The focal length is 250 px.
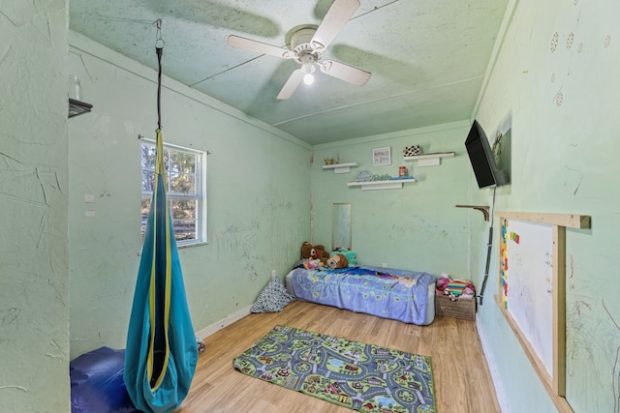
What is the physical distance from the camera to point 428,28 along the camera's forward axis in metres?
1.66

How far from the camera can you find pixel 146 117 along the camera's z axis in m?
2.11

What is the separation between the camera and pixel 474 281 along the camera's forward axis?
3203mm

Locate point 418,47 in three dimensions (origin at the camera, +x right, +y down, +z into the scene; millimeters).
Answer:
(819, -1194, 1853)

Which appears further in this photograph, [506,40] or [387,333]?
[387,333]

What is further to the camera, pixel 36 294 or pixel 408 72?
pixel 408 72

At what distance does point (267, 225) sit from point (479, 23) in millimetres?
2915

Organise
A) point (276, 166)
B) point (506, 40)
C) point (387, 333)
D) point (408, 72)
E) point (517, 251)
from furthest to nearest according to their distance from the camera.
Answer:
point (276, 166)
point (387, 333)
point (408, 72)
point (506, 40)
point (517, 251)

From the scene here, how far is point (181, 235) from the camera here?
8.21 ft

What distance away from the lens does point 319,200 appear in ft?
14.7

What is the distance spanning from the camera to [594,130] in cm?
70

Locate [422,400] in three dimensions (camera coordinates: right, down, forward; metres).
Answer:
(0.79, 1.37, 1.73)

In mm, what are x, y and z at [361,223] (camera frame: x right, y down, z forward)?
(865, 291, 4113)

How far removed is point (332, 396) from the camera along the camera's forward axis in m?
1.78

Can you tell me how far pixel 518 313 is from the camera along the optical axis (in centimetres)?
127

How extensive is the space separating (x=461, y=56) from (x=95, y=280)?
326 centimetres

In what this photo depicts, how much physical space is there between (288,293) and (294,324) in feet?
2.55

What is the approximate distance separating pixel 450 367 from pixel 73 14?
12.2ft

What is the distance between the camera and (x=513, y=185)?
4.65 ft

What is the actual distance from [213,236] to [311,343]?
4.95 feet

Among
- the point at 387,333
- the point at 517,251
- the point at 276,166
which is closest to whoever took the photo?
the point at 517,251

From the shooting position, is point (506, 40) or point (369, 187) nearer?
point (506, 40)

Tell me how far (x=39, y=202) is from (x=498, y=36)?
2.50 meters
